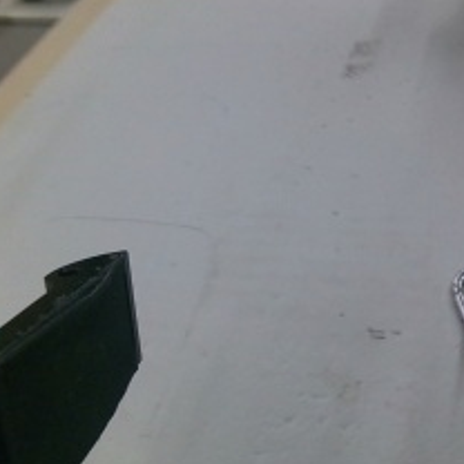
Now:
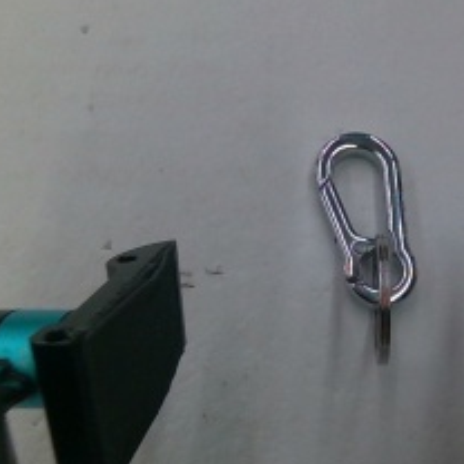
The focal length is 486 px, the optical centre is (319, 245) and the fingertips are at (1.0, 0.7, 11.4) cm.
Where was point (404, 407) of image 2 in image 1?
out of view
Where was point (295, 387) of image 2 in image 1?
[437, 394]
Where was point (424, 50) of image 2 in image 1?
out of view
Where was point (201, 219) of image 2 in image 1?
[389, 306]
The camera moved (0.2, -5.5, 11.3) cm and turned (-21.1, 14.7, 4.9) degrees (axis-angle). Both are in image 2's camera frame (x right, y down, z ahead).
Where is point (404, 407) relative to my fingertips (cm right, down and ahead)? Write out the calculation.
Same point in image 1: out of view, so can't triangulate
Estimated depth ~ 12.0 cm
Right of the camera = (x - centre x) * depth / focal length = (404 - 319) * 12.0 / 486 = 2.1 cm
Down from the camera = (y - centre y) * depth / focal length = (407 - 245) * 12.0 / 486 = 4.0 cm
From the fingertips = (right, down, depth) - fingertips = (2.1, 4.0, 12.0) - (1.0, 0.7, 11.4) = (1.1, 3.3, 0.6) cm
Between the fingers? no
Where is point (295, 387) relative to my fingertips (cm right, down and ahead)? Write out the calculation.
Same point in image 1: (437, 394)
Lens distortion: small
Without the rotation = (437, 394) rotated by (21.1, -14.7, -4.9) degrees = (311, 204)
Shift in y = 204 - 387 = -183 px
Pixels from centre = 204 - 245 = -41 px
Depth = (focal length * move down - pixels from centre * move ahead) / shift = (486 * (-5.5) - (-41) * 11.3) / (-183) = (-2673 - (-463.3)) / (-183) = -2209.7 / (-183) = 12.1 cm
Right of the camera = (x - centre x) * depth / focal length = (295 - 319) * 12.1 / 486 = -0.6 cm
Down from the camera = (y - centre y) * depth / focal length = (387 - 245) * 12.1 / 486 = 3.5 cm
From the fingertips = (right, down, depth) - fingertips = (-0.6, 3.5, 12.1) - (1.0, 0.7, 11.4) = (-1.6, 2.8, 0.7) cm
Between the fingers? no
